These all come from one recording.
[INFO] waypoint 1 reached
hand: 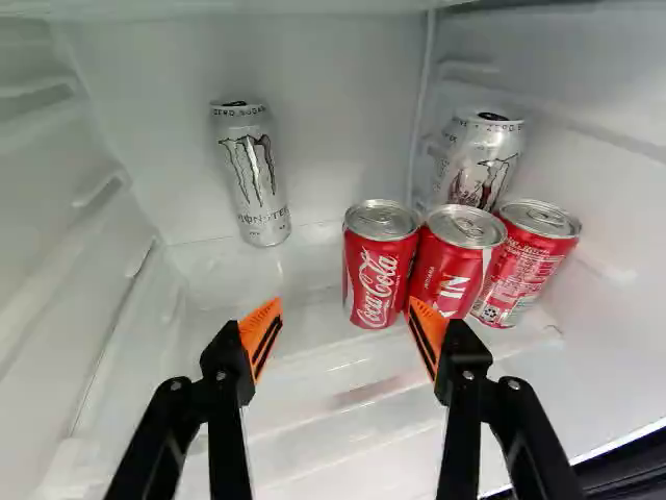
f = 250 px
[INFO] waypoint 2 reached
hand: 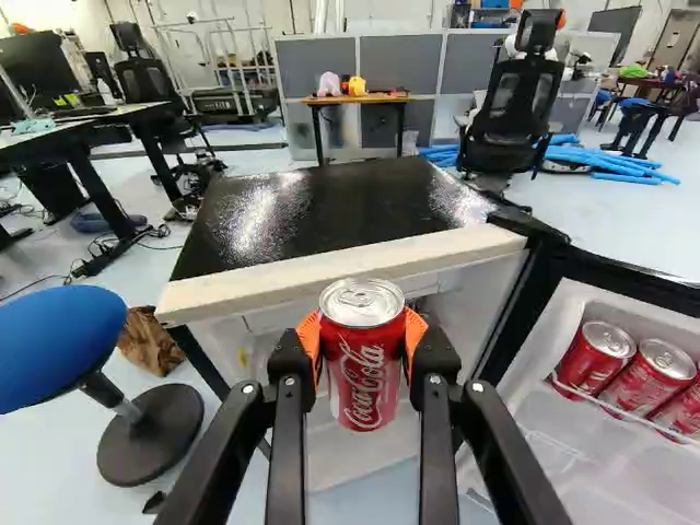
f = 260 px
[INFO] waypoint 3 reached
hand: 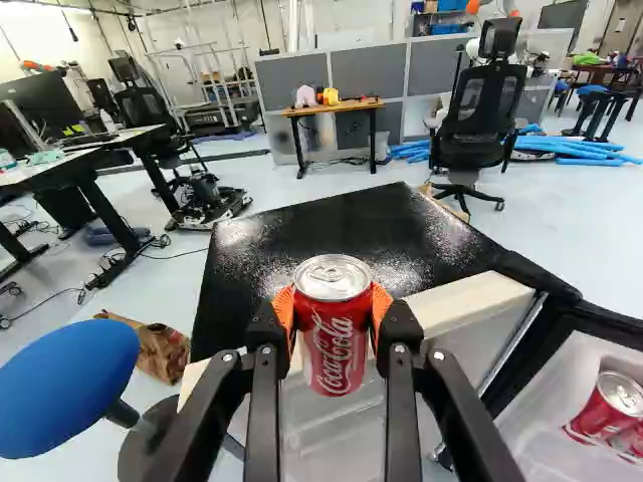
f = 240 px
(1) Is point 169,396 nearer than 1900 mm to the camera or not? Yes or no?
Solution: Yes.
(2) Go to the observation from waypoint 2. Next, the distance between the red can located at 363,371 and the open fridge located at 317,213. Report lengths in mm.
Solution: Around 294 mm.
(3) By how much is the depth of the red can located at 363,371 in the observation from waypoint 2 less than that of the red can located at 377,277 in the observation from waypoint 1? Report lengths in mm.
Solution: 33 mm.
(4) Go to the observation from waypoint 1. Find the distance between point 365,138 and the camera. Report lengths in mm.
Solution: Around 332 mm.
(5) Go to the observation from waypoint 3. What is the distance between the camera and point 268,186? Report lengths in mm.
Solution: Around 2754 mm.
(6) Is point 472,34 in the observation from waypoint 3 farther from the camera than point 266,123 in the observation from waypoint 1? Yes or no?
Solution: Yes.
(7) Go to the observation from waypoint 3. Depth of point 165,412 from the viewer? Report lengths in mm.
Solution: Around 859 mm.
